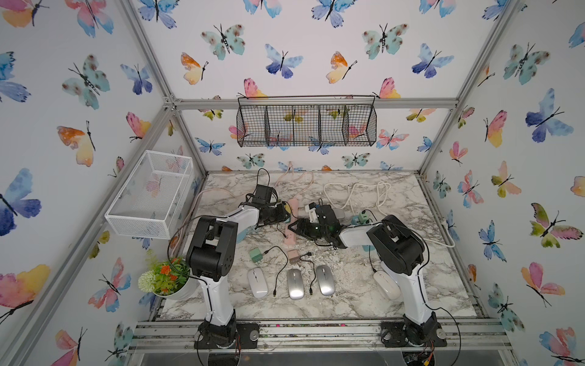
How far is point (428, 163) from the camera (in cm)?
119.5
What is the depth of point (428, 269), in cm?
90.1
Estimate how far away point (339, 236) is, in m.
0.764
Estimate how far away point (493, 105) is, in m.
0.936
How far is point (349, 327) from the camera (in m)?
0.778
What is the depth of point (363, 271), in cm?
89.9
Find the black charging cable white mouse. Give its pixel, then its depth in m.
(274, 292), 0.845 m
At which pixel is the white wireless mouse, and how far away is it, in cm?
(257, 282), 84.6 cm
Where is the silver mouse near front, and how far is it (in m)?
(295, 280), 0.849 m
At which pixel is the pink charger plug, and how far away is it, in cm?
(294, 256), 91.2 cm
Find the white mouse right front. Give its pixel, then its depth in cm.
(386, 285), 84.4 cm
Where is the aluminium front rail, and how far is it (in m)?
(466, 336), 0.762 m
